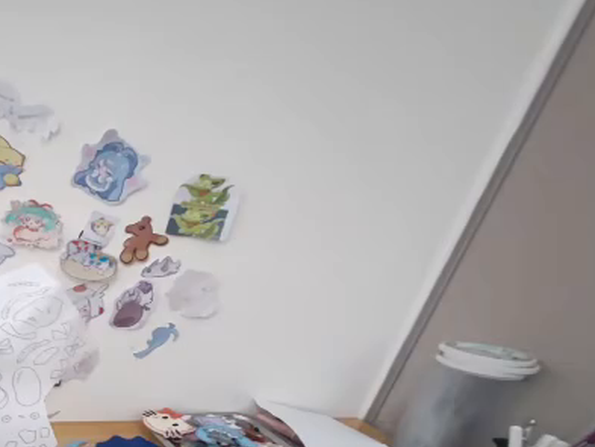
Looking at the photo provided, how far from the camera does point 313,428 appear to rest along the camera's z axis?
0.68 metres

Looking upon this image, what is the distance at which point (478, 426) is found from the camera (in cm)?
71.5

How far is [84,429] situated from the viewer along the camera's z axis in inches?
22.34

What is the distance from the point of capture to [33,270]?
283mm

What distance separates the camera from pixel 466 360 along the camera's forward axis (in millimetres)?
719

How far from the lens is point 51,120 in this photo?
1.697 ft

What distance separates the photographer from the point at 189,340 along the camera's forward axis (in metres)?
0.66

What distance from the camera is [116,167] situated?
56.5cm

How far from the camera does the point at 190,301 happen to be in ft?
2.13
